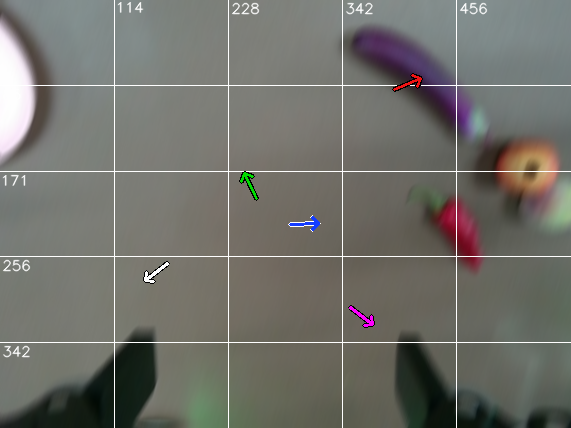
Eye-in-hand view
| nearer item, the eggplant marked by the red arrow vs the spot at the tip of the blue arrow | eggplant marked by the red arrow |
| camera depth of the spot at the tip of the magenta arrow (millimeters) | 672 |
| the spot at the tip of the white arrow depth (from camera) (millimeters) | 579 |
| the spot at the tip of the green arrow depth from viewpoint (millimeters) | 541 |
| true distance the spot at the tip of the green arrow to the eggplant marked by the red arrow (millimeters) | 250 |
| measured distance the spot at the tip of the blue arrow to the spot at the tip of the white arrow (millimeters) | 254 |
